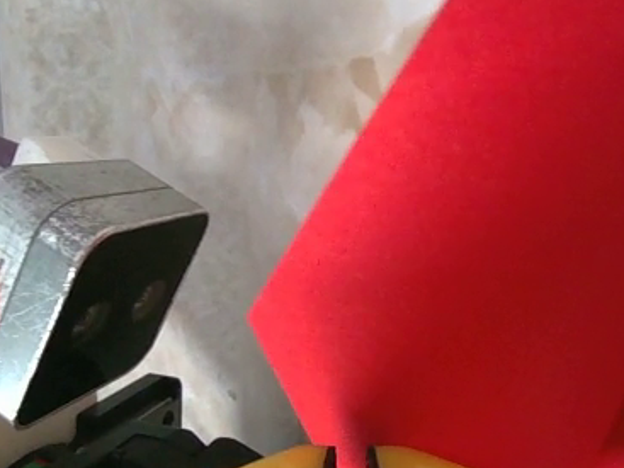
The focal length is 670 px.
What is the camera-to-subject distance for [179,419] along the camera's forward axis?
0.202 meters

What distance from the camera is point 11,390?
4.57 inches

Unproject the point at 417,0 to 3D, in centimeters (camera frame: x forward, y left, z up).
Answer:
(12.3, -2.0, 4.3)

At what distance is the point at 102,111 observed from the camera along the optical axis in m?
0.307

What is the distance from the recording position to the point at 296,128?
6.49 inches

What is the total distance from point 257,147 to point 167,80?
0.227ft

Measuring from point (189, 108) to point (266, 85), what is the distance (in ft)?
0.176

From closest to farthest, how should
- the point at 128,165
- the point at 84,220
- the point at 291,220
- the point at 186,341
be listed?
the point at 84,220 < the point at 128,165 < the point at 291,220 < the point at 186,341

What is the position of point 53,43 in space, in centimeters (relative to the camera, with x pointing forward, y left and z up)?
(37.6, 14.3, 10.6)

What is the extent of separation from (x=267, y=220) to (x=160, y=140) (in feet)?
0.270

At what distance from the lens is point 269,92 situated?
0.572ft

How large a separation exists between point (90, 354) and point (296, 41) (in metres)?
0.085

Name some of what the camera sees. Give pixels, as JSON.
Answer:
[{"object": "sheet", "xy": [621, 201]}]

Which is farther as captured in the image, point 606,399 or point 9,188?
point 9,188

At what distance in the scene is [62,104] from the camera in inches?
14.72

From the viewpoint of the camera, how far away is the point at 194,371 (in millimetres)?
245

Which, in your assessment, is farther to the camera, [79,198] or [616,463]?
[79,198]

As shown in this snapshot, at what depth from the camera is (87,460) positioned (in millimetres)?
148
